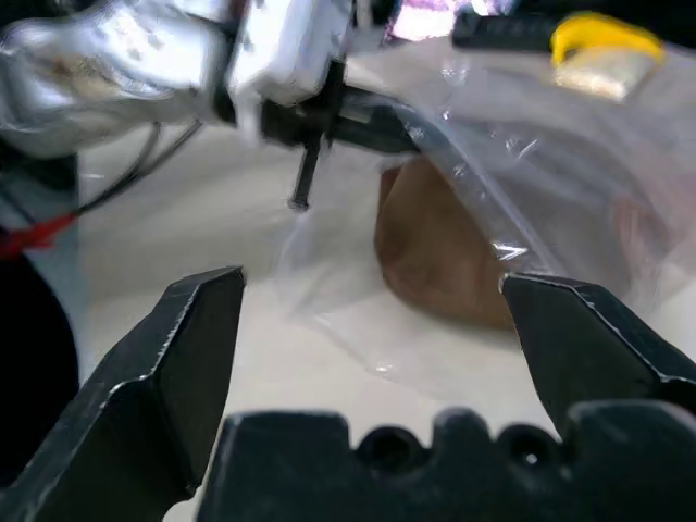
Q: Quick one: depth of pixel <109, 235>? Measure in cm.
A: 33.4cm.
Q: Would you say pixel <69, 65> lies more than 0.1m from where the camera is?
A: Yes.
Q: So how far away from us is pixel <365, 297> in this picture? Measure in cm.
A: 26.9cm.
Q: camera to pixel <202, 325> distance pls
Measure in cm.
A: 7.3cm.
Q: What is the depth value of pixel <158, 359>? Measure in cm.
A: 6.0cm.
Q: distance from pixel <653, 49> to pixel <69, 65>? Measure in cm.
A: 62.7cm.
